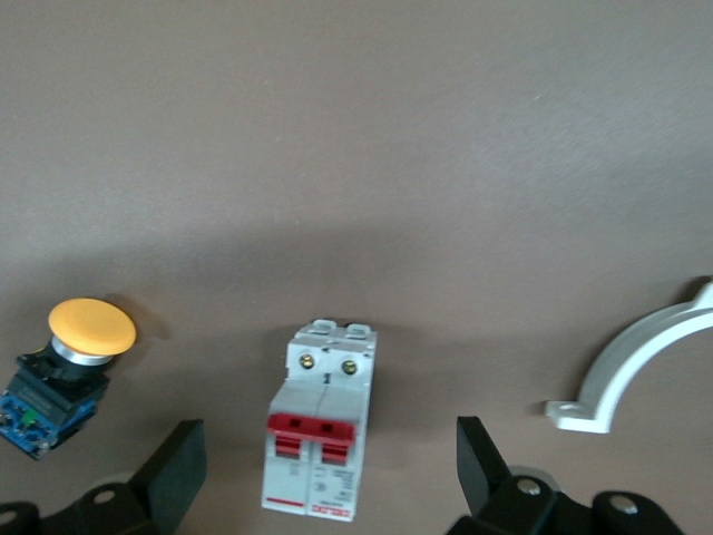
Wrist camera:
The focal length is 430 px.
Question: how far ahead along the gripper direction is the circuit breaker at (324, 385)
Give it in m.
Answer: 0.018

